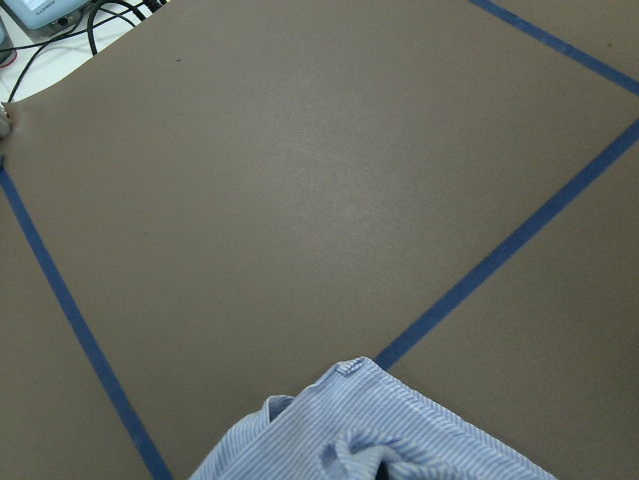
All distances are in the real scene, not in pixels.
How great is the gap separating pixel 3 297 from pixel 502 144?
0.382 meters

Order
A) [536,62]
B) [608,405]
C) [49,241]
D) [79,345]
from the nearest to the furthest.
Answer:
[608,405], [79,345], [536,62], [49,241]

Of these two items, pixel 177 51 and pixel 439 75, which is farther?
pixel 177 51

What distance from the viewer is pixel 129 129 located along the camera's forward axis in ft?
1.307

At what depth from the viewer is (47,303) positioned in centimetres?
33.8

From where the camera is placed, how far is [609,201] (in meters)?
0.284

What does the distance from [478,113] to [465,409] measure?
0.664ft

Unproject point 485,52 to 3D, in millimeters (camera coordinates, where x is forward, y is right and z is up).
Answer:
(354, 127, 143)

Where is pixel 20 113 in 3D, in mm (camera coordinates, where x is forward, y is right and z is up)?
(436, -285, 118)

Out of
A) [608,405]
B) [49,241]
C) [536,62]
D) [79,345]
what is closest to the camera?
[608,405]

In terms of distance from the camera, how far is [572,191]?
0.292m

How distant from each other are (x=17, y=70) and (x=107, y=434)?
0.579m

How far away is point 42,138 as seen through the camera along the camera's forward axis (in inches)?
16.42

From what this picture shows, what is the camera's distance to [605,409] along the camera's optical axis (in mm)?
238

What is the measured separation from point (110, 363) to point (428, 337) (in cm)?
20.8

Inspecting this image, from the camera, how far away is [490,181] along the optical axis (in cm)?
30.7

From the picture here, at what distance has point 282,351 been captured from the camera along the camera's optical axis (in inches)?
11.25

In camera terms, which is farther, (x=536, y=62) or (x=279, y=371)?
(x=536, y=62)

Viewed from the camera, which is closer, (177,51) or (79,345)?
(79,345)

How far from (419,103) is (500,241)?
12.4 centimetres

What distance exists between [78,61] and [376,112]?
47.8 cm

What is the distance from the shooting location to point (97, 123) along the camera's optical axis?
410mm

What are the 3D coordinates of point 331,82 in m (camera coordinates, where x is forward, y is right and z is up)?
(0.373, 0.009, 0.126)
